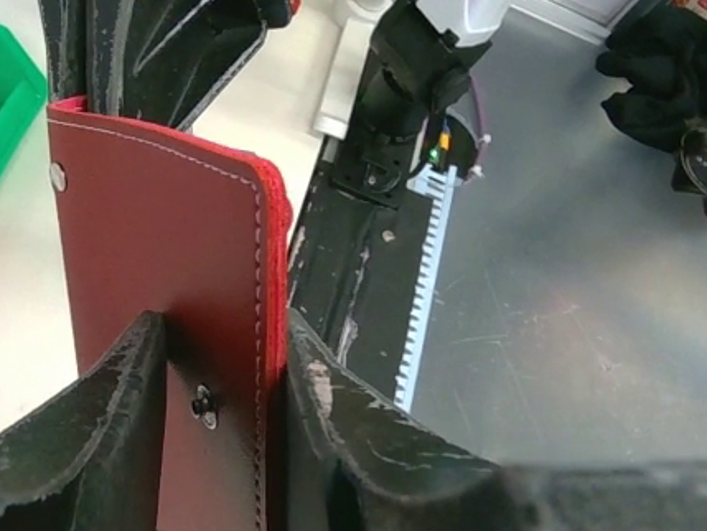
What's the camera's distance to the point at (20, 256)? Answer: 50.6 cm
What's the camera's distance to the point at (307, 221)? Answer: 62.4 cm
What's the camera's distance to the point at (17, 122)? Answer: 51.7 cm
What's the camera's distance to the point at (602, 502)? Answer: 3.6 cm
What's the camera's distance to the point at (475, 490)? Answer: 3.8 cm
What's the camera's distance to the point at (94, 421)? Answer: 8.5 cm
